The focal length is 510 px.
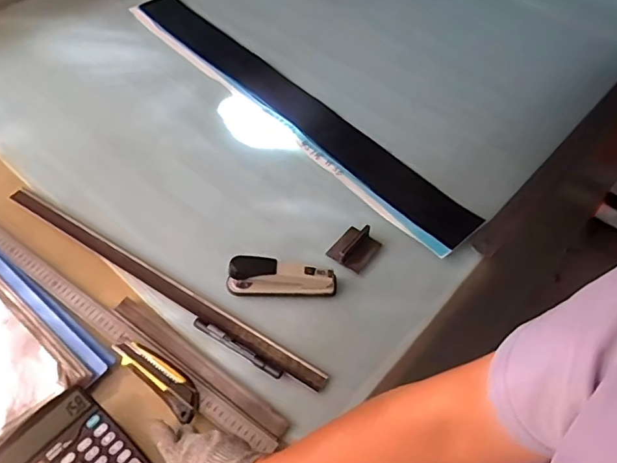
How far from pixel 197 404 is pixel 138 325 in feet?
0.474

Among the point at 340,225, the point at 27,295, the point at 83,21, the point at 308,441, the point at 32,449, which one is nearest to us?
the point at 308,441

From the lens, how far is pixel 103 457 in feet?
1.864

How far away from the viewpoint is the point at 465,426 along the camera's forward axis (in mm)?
391

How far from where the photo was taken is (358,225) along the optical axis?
0.797 metres

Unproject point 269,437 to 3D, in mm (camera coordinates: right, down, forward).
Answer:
(-46, 245, 601)

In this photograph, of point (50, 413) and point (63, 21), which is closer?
point (50, 413)

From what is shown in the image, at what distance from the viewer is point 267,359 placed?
2.143 feet

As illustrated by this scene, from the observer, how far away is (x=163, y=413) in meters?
0.623

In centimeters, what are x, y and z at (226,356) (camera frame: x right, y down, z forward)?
(-10.6, 16.2, 65.4)

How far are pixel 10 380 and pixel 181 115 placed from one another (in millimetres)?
513

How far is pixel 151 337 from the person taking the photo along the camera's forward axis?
0.671 metres

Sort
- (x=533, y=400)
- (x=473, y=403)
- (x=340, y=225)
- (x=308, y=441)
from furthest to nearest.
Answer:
(x=340, y=225) > (x=308, y=441) > (x=473, y=403) > (x=533, y=400)

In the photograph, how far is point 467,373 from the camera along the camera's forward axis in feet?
1.305

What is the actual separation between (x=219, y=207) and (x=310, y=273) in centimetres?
20.4

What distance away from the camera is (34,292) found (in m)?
0.703

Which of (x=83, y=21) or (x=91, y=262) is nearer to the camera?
(x=91, y=262)

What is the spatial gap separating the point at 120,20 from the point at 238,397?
0.867 meters

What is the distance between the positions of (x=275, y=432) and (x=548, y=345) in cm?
39.6

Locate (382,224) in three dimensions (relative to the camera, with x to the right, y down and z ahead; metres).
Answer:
(0.118, -0.011, 0.799)

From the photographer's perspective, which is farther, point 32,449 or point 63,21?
point 63,21

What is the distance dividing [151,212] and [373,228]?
346mm

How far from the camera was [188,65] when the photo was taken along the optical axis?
39.71 inches
